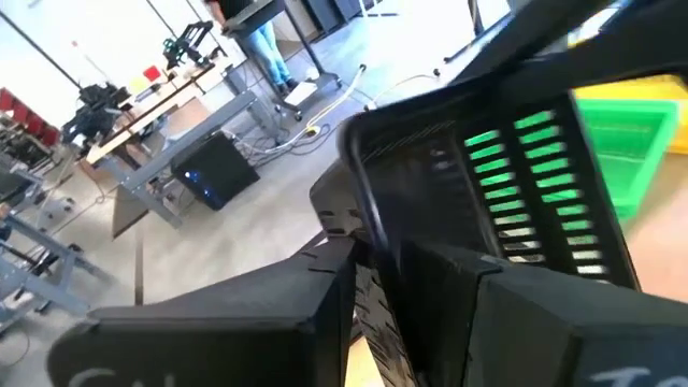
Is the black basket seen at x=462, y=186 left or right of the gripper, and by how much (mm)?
right by 49 millimetres

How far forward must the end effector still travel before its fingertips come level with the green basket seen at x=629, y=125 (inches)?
8.0 inches

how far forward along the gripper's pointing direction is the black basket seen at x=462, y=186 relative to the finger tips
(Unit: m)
0.075 metres

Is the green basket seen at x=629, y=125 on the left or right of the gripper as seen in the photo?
right

